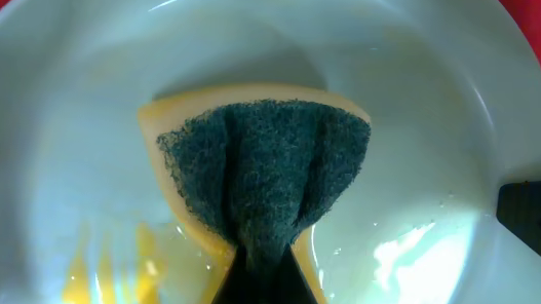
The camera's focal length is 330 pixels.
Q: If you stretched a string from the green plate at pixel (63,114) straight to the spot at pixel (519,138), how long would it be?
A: roughly 14.7 cm
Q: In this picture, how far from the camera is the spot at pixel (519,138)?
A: The depth is 11.7 cm.
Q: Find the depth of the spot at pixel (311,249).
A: It's roughly 11.4 cm from the lens.
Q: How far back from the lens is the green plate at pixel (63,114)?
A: I'd say 9.1 cm.
